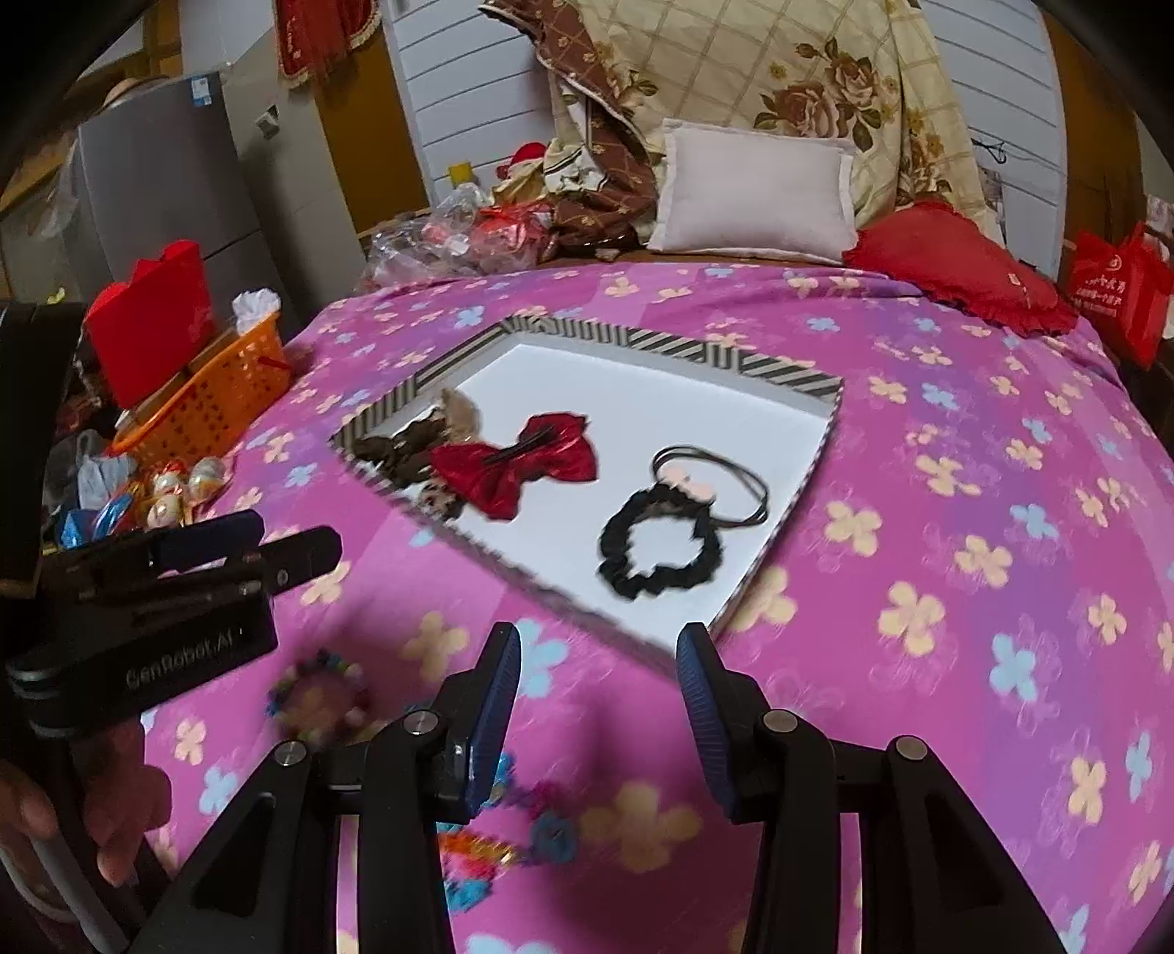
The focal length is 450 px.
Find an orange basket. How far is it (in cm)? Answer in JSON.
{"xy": [242, 379], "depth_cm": 46.7}
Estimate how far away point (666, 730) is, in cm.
17.4
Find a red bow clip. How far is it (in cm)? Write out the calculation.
Location: (486, 475)
Opposite edges: (452, 490), (591, 445)
Apparent size = sqrt((591 - 452)**2 + (490 - 445)**2) = 146 px
Physical size ~ 9.3 cm
Distance = focal length * physical size / apparent size = 450 * 9.3 / 146 = 28.7 cm
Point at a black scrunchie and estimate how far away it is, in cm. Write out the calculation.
Location: (658, 501)
Opposite edges: (600, 550), (716, 527)
Apparent size = sqrt((716 - 600)**2 + (550 - 527)**2) = 118 px
Physical size ~ 6.0 cm
Distance = focal length * physical size / apparent size = 450 * 6.0 / 118 = 22.9 cm
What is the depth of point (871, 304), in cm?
43.1
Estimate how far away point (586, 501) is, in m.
0.272
